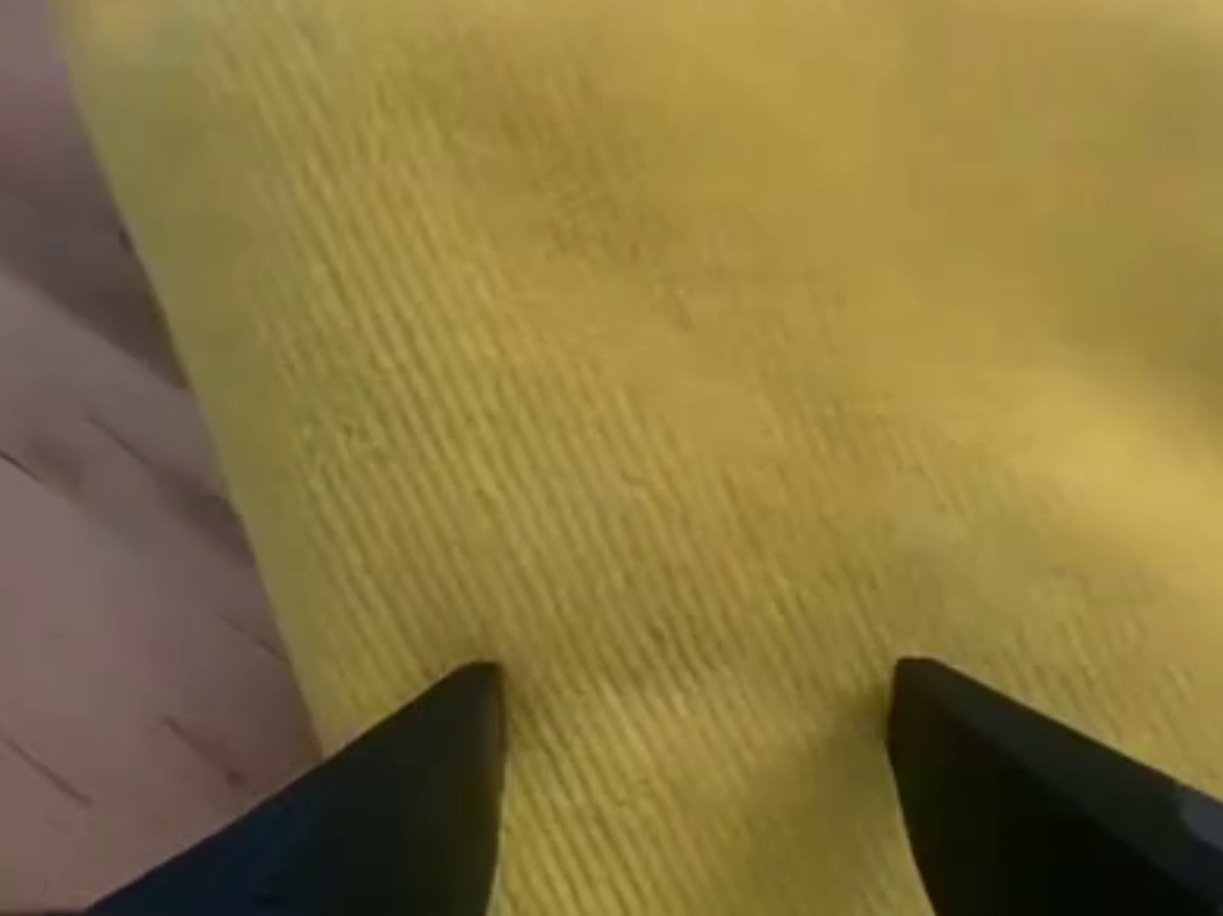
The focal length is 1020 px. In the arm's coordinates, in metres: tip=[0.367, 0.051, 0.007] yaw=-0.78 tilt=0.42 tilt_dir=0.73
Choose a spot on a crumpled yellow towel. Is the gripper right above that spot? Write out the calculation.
Crumpled yellow towel: pixel (851, 337)
Where the gripper would land: (709, 699)
Error right in the image ~ 0.018 m
Error up in the image ~ 0.042 m
Image right, in the arm's axes = (cos(yaw), sin(yaw)) = (cos(-0.78), sin(-0.78)) = (0.711, -0.703)
Image up, in the arm's axes = (-sin(yaw), cos(yaw)) = (0.703, 0.711)
Move = error right * image right + error up * image up = 0.018 * (0.711, -0.703) + 0.042 * (0.703, 0.711) = (0.042, 0.017) m
New position = tip + move = (0.367, 0.051) + (0.042, 0.017) = (0.409, 0.068) m
Length of the move = sqrt(0.042**2 + 0.017**2) = 0.045 m
Lined up (within 0.02 m)? 0.045 >= 0.02, so no
